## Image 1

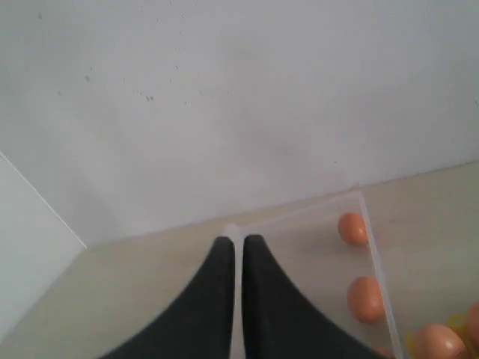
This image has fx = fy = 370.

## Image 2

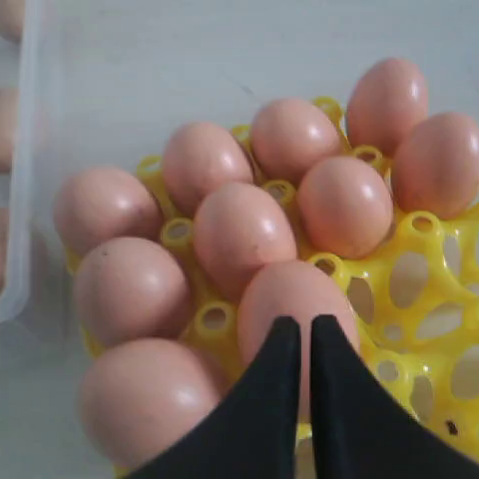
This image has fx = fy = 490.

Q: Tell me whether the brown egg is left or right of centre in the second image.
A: Right
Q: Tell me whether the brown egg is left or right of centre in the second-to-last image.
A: Right
